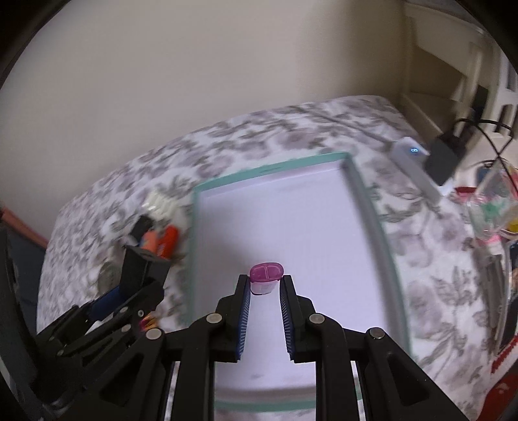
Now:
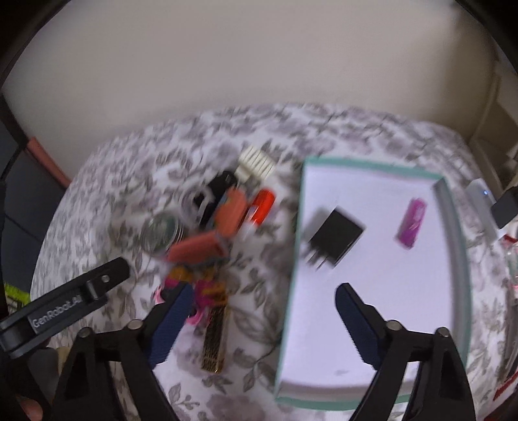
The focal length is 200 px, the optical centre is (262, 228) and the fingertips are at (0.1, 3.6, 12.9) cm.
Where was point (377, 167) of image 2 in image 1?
[266, 170]
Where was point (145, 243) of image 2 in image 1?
[102, 291]
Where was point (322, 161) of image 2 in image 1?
[212, 183]
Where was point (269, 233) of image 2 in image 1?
[179, 263]
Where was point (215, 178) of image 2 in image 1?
[135, 225]
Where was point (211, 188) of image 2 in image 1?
[133, 235]
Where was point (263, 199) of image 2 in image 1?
[168, 235]
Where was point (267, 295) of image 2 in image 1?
[184, 314]
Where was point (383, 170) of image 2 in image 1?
[274, 171]
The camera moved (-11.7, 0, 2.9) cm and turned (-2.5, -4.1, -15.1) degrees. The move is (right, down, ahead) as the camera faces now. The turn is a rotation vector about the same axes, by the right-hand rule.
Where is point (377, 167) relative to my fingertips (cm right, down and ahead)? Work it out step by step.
Match in image 1: (266, 170)
Lens distortion: too large to triangulate
Depth by eye ≈ 24.0 cm
Right of the camera ≈ 16.2 cm
Down from the camera ≈ -8.6 cm
Offset = (right, down, depth) − fingertips = (16.2, -8.6, 24.0) − (0.1, 3.6, 12.9) = (16.1, -12.2, 11.1) cm
Is that point where the fingertips would close? no
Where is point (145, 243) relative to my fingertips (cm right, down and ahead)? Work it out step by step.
Match in image 1: (102, 291)
Lens distortion: too large to triangulate
Depth by eye ≈ 24.6 cm
Right of the camera ≈ -16.6 cm
Down from the camera ≈ 2.1 cm
Offset = (right, down, depth) − fingertips = (-16.6, 2.1, 24.6) − (0.1, 3.6, 12.9) = (-16.7, -1.5, 11.7) cm
Is that point where the fingertips would close? no
